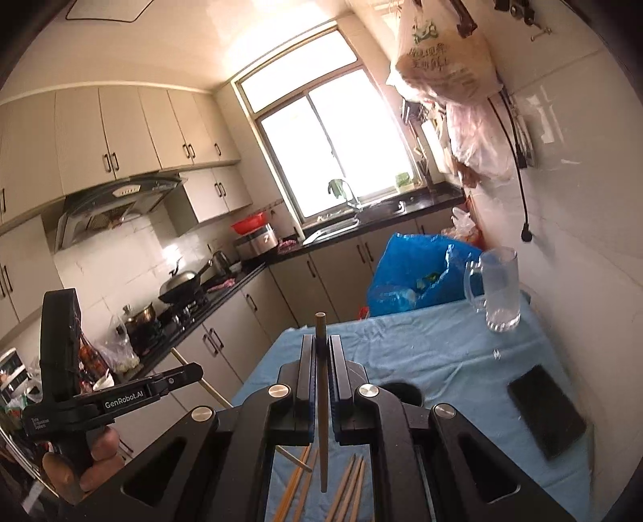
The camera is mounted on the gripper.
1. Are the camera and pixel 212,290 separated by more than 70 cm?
yes
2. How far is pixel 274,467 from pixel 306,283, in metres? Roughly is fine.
The distance is about 1.49 m.
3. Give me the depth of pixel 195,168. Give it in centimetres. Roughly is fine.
162 cm from the camera.
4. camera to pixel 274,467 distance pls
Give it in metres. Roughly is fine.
0.33 m from the camera.
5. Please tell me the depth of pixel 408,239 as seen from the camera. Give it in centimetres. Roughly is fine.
I'd estimate 79 cm.
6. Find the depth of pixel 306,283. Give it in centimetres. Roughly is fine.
The depth is 179 cm.
